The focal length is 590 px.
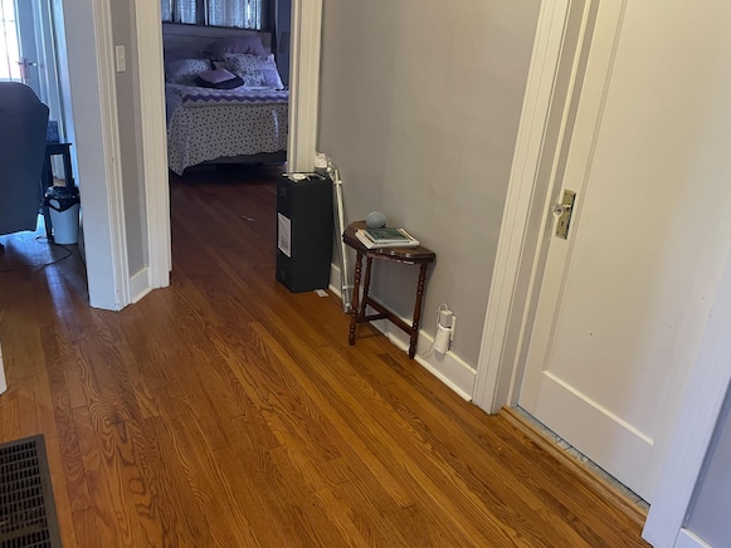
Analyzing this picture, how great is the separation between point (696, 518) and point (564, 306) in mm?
739

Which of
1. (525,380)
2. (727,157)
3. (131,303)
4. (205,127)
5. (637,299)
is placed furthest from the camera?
(205,127)

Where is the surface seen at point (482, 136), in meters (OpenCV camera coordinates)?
(0.43, -0.50, 2.18)

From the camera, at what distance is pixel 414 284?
2685 mm

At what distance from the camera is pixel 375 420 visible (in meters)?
2.21

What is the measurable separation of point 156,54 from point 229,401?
168 cm

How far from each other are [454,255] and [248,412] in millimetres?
1014

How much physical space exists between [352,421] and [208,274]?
1.58 m

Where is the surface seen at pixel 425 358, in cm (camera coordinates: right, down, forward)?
(27, 37, 261)

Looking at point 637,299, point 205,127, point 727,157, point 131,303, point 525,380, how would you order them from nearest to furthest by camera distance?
1. point 727,157
2. point 637,299
3. point 525,380
4. point 131,303
5. point 205,127

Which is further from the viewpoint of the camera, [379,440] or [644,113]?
[379,440]

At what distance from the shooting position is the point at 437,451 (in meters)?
2.06

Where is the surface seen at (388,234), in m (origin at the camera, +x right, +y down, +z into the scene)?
(0.10, -0.17, 2.59)

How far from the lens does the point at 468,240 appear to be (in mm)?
2320

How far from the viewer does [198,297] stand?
3.10 meters

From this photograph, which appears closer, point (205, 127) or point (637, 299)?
point (637, 299)

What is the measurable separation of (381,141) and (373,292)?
753mm

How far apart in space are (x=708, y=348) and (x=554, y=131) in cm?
82

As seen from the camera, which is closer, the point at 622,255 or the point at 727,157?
the point at 727,157

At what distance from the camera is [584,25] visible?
1.82 meters

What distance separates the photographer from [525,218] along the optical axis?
202 cm

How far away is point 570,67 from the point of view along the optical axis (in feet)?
6.11

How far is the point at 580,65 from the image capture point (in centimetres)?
186
